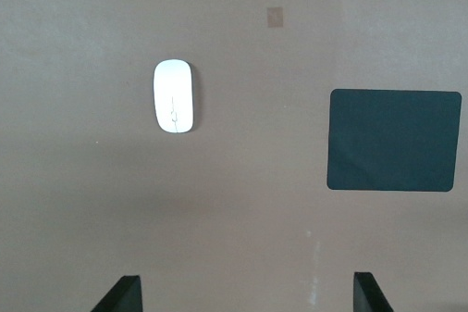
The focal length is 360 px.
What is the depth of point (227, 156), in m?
0.579
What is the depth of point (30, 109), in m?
0.569
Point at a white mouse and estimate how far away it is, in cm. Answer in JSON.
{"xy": [173, 93], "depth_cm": 55.7}
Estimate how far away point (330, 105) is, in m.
0.565
